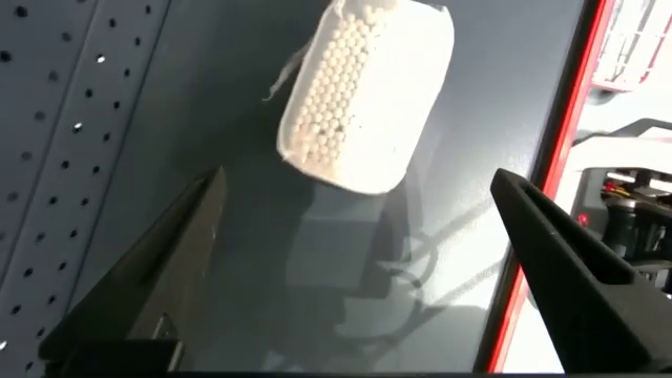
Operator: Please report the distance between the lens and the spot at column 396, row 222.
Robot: 9.0 inches
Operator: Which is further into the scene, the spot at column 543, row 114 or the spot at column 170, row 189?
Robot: The spot at column 170, row 189
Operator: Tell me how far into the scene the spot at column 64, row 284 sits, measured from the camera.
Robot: 10.1 inches
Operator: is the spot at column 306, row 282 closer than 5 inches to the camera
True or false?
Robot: False
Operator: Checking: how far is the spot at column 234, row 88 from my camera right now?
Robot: 10.4 inches
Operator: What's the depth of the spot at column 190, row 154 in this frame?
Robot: 10.5 inches
